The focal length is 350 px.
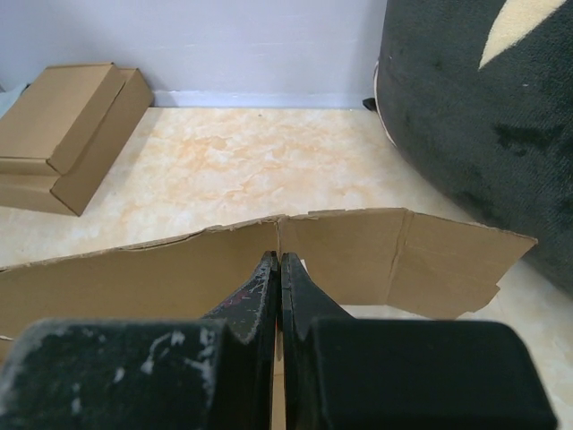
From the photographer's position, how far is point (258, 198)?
469 millimetres

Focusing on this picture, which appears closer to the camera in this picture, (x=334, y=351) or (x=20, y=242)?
(x=334, y=351)

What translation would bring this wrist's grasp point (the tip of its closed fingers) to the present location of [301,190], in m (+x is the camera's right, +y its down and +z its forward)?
(0.023, -0.056, 0.316)

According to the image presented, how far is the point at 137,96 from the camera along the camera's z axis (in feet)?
1.928

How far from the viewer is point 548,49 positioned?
0.220 meters

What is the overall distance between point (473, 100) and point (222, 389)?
0.978 ft

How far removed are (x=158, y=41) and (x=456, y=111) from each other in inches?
18.50

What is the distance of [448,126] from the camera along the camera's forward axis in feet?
0.971

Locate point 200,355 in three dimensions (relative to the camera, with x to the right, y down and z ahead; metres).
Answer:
(-0.008, 0.013, 0.032)

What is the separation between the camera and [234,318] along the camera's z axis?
8.0 cm

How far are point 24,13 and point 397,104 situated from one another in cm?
60.5

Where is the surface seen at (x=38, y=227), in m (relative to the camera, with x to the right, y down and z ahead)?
(-0.358, 0.013, 0.502)

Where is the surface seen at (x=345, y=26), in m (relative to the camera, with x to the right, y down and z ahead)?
(0.079, -0.258, 0.470)

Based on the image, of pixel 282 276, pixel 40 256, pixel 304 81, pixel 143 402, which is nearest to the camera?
pixel 143 402

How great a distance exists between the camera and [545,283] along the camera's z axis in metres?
0.352

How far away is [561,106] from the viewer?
221 millimetres

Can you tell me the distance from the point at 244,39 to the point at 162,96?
0.203 m

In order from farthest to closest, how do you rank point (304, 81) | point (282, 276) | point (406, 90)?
point (304, 81)
point (406, 90)
point (282, 276)

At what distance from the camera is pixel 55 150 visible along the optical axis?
44.8cm

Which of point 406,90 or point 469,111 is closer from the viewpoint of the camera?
point 469,111

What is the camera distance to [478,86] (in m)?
0.262

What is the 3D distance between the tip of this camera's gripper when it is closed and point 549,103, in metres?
0.213

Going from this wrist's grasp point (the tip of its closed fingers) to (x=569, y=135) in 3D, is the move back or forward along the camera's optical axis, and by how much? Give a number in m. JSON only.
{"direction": "forward", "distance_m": 0.074}

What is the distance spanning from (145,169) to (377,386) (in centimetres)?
55.7

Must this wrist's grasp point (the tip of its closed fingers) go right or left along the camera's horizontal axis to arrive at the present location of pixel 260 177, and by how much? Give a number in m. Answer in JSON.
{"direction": "left", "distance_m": 0.032}

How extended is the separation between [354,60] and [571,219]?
1.192 feet

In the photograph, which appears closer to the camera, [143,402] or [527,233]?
[143,402]
